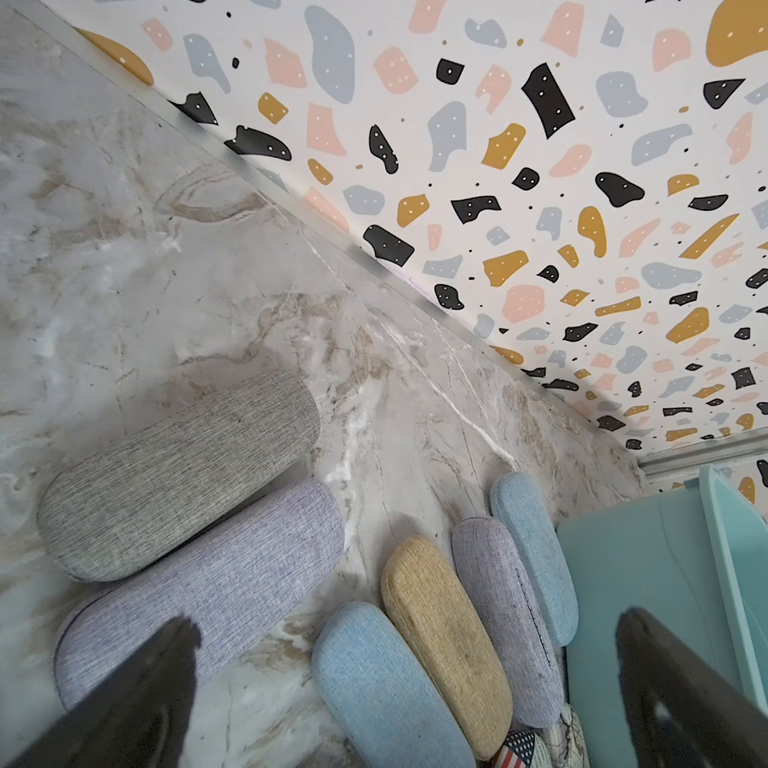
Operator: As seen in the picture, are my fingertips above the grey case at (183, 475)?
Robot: No.
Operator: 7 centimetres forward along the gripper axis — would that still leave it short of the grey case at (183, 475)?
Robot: yes
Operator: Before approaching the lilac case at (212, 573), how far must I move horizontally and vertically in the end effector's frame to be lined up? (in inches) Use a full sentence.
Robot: Aligning the claw with the lilac case at (212, 573) in the gripper's frame takes 3.8 inches left and 3.9 inches down.
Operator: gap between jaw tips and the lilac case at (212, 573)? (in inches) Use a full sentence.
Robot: Right now, the lilac case at (212, 573) is 6.8 inches from the gripper tips.
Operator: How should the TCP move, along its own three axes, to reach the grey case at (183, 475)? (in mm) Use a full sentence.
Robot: The TCP reaches the grey case at (183, 475) after a tool-frame translation of 114 millimetres left, 61 millimetres down and 128 millimetres forward.
